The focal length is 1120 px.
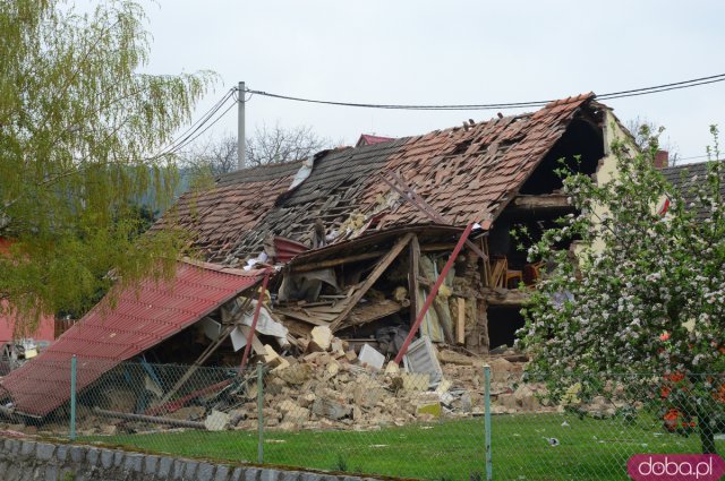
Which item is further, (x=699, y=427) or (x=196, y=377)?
(x=196, y=377)

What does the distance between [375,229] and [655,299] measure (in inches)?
474

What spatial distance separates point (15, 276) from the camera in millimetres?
14609

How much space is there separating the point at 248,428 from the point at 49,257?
3578 millimetres

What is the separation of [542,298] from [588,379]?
5.10 feet

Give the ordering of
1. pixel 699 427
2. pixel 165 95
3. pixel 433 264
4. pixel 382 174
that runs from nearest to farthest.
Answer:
pixel 699 427, pixel 165 95, pixel 433 264, pixel 382 174

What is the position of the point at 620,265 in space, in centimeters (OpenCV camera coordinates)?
(244, 24, 1057)

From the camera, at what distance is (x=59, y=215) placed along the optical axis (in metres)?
15.3

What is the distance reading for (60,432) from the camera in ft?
52.0

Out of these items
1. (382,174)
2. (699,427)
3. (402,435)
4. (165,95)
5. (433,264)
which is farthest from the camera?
(382,174)

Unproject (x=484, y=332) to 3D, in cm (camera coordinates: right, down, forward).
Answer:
(242, 183, 2220)

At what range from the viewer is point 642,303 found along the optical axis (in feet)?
33.1

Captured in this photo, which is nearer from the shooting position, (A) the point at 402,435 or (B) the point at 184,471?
(B) the point at 184,471

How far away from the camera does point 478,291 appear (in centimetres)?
2242

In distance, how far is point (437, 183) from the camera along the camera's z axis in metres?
23.5

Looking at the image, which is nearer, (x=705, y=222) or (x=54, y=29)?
(x=705, y=222)

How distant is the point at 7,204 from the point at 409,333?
798cm

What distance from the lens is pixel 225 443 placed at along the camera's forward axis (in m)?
13.2

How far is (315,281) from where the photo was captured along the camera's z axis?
20.8 metres

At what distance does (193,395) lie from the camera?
1648cm

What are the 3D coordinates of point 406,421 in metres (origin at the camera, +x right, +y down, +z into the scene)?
(0.61, 2.55, 15.67)

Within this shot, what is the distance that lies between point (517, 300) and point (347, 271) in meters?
3.77

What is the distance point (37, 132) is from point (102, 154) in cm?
90
